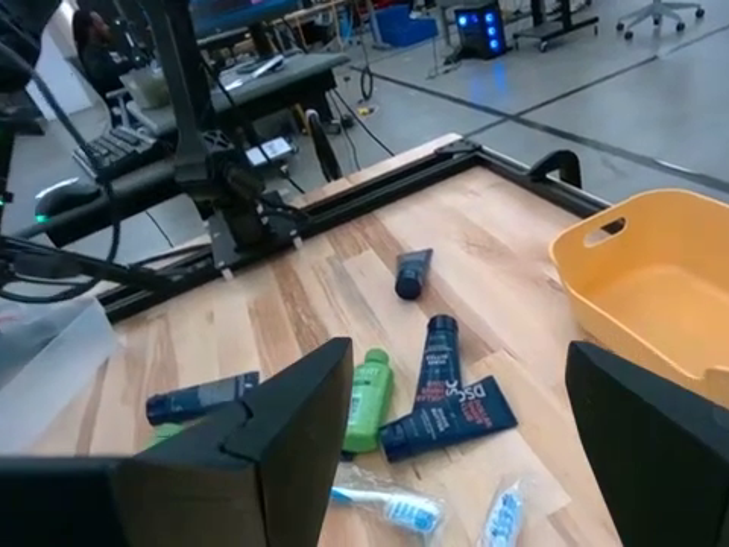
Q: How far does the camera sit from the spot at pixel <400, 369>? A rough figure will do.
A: approx. 0.46 meters
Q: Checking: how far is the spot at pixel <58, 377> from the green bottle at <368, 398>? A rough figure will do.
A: approx. 0.37 meters
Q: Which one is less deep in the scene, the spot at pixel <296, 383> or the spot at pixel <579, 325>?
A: the spot at pixel <296, 383>
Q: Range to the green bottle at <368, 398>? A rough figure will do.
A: approx. 0.41 meters
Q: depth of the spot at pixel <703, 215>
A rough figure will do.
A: approx. 0.39 meters
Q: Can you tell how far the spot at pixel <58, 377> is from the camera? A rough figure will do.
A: approx. 0.57 meters
